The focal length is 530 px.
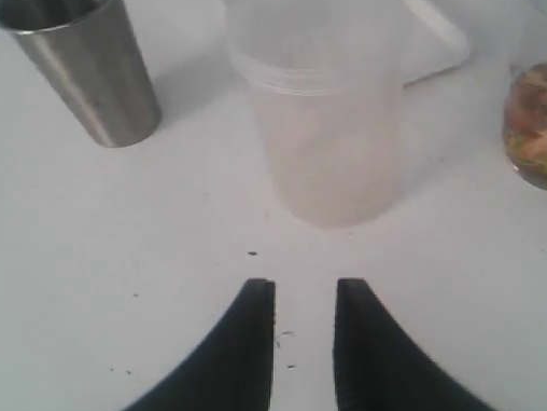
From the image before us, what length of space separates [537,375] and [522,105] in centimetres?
15.5

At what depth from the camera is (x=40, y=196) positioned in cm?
43.6

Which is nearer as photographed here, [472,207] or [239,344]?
[239,344]

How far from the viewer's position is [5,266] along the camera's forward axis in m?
0.40

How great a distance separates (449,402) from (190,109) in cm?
42.1

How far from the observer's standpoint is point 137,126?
0.43 meters

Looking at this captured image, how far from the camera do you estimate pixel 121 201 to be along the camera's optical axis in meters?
0.42

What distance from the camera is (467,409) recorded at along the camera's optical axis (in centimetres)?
7.0

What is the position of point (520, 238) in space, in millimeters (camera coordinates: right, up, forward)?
(156, -21, 334)

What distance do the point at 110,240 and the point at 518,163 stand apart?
29.0cm

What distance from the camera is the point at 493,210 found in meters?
0.35

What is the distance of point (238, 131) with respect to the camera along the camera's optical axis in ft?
1.44

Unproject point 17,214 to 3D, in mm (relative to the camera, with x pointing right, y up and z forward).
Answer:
(-200, -6, 429)

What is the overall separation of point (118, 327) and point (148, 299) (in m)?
0.02

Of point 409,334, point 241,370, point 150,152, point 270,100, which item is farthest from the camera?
point 150,152

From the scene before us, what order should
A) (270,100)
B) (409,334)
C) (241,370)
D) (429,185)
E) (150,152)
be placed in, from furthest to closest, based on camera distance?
(150,152), (429,185), (409,334), (270,100), (241,370)

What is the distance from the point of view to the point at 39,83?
1.763ft

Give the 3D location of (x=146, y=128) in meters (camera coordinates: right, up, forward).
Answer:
(-0.104, 0.063, 0.439)

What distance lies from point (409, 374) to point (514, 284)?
26.9 centimetres

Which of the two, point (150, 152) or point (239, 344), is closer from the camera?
point (239, 344)

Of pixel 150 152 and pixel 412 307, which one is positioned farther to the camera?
pixel 150 152

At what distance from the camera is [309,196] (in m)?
0.34

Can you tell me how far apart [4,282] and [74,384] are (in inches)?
4.19
